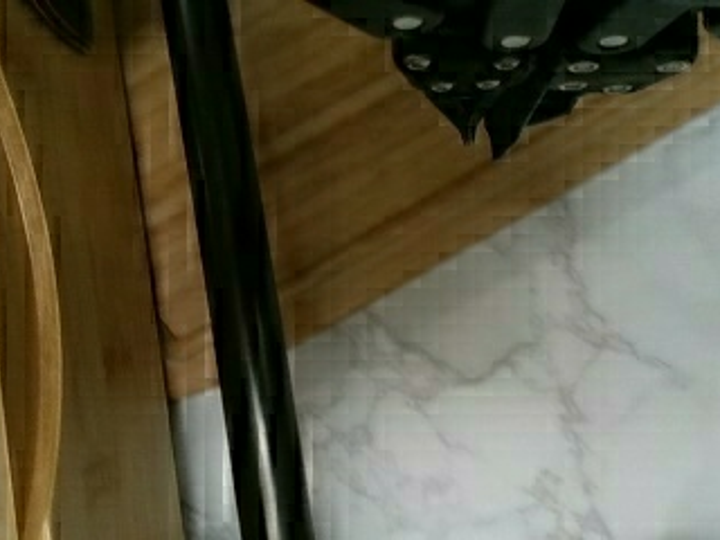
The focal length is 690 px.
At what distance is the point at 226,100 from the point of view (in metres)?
0.218

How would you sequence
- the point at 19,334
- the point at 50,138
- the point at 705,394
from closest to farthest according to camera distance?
the point at 19,334 → the point at 50,138 → the point at 705,394

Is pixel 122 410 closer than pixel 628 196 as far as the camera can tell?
Yes

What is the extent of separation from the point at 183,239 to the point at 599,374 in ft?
0.588

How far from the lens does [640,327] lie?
286 millimetres

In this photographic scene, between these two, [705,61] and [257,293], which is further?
[705,61]

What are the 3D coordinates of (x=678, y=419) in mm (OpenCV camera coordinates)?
(127, 60, 281)

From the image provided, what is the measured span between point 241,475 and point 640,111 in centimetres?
21.5

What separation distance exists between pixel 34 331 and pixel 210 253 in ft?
0.179

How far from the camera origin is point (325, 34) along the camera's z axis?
29.4 cm

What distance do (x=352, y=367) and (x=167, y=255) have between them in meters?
0.090

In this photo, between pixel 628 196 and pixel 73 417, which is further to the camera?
pixel 628 196

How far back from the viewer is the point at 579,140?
11.43 inches

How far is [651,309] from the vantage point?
0.939 feet

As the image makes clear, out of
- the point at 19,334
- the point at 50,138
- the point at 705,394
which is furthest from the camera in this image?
the point at 705,394

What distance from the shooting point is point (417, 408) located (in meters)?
0.289

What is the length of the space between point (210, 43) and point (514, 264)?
151 mm

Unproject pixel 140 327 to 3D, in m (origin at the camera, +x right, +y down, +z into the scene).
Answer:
(-0.082, 0.022, 0.260)

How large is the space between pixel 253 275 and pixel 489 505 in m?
0.144

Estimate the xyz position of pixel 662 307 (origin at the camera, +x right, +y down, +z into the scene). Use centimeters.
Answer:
(12.3, 1.5, 28.6)

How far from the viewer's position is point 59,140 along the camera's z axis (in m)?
0.223

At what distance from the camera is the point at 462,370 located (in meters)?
0.289

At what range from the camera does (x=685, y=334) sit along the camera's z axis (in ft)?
0.933
